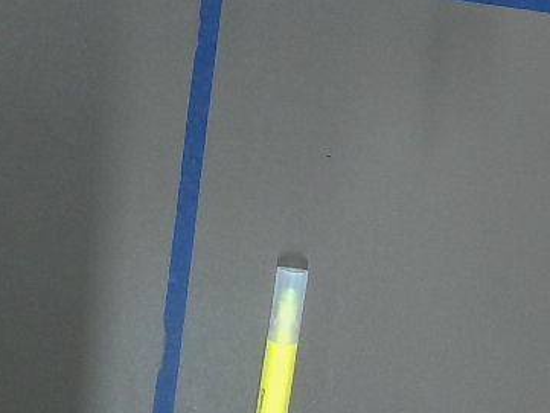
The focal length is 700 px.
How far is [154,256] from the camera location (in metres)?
0.350

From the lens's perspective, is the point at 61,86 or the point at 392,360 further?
the point at 392,360

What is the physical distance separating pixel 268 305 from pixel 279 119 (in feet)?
0.306

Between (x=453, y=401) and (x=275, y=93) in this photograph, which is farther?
(x=453, y=401)

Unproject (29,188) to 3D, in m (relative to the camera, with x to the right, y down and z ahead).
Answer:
(-0.117, -0.009, 0.343)

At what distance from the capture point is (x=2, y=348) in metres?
0.351

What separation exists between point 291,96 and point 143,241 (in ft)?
0.332

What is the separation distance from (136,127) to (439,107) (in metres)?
0.150

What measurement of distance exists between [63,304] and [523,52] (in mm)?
260

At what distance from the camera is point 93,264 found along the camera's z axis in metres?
0.349

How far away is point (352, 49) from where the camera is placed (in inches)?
13.48

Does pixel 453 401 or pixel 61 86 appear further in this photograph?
pixel 453 401

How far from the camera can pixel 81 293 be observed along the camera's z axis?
0.350 meters

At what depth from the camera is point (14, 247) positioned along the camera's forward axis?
13.61 inches

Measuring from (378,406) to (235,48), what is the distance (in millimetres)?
195

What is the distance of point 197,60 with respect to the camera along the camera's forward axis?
0.340m

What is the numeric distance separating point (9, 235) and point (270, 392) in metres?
0.149

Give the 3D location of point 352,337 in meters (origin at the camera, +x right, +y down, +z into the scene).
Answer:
(0.040, 0.066, 0.360)

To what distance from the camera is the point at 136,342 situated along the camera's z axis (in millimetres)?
354

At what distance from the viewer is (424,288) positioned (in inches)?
14.12

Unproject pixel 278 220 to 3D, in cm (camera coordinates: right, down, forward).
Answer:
(0.2, 0.7, 35.1)
